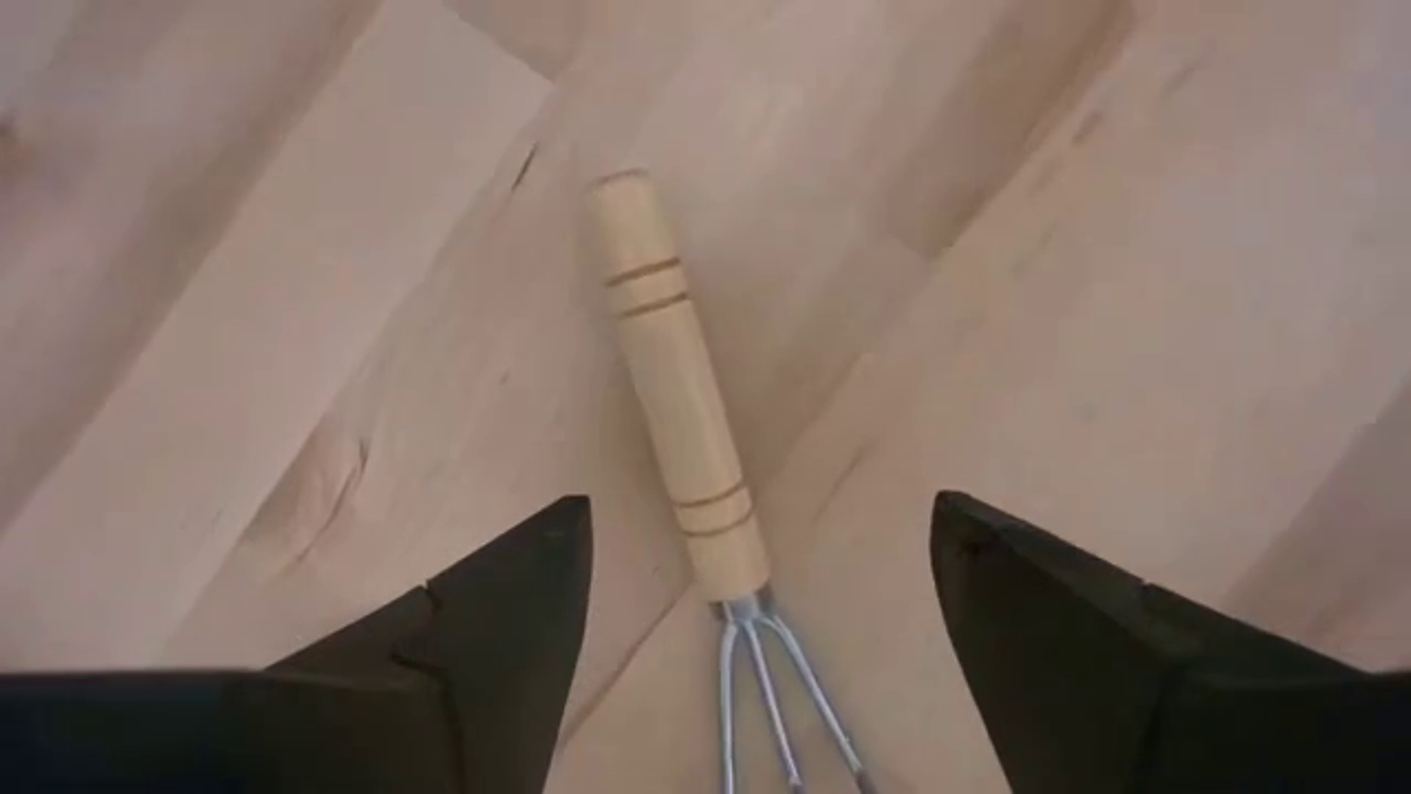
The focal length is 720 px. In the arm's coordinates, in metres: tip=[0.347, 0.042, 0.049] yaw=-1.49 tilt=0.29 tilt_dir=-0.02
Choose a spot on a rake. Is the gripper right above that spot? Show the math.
Rake: at (686, 466)
Going straight down, the gripper lands at: (742, 473)
Offset right in the image ≈ -0.012 m
Offset up in the image ≈ 0.001 m
Image right, in the arm's axes = (cos(yaw), sin(yaw)) = (cos(-1.49), sin(-1.49)) = (0.081, -0.997)
Image up, in the arm's axes = (-sin(yaw), cos(yaw)) = (0.997, 0.081)
Move = offset right × image right + offset up × image up = -0.012 × (0.081, -0.997) + 0.001 × (0.997, 0.081) = (0.000, 0.012) m
Goal = tip + move = (0.347, 0.042) + (0.000, 0.012) = (0.347, 0.054) m
Length of the move = √(0.000² + 0.012²) = 0.012 m
Lined up (within 0.02 m)? 0.012 < 0.02, so yes
